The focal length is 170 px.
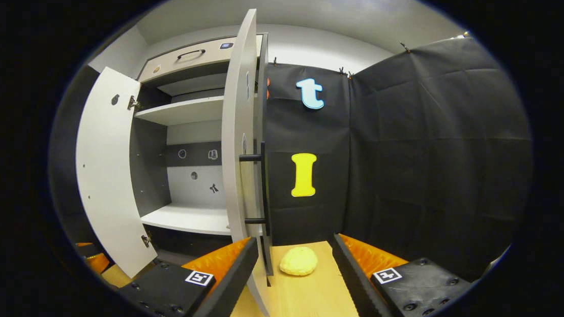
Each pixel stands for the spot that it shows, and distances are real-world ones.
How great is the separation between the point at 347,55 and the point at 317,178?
1.293 m

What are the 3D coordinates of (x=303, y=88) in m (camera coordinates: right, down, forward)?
(0.141, -0.553, 1.031)

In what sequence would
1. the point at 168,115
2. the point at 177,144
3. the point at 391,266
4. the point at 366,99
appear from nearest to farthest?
the point at 391,266, the point at 168,115, the point at 177,144, the point at 366,99

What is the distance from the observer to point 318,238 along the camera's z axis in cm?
103.7

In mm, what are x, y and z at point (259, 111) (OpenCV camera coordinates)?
(-60, -138, 402)

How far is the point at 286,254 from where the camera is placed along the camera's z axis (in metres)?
0.617

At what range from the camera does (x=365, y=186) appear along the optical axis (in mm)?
923

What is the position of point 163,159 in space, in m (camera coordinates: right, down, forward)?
(-0.571, -0.001, 0.631)

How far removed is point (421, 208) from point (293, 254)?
660 millimetres

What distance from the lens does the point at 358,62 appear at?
44.91 inches

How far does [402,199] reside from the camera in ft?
2.138

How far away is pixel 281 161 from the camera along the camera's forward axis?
3.288 ft

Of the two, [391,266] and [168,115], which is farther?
[168,115]

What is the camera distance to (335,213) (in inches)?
41.71

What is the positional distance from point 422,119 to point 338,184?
73.0 centimetres

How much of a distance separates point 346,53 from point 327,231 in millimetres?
1765

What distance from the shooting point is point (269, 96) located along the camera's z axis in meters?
1.000

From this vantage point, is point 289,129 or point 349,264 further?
point 289,129

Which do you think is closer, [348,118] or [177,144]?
[177,144]

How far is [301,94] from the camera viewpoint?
103.5cm

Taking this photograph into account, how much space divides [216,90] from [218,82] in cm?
8.8

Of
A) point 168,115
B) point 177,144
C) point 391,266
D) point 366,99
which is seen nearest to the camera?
point 391,266

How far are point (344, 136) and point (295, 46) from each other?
37.70 inches
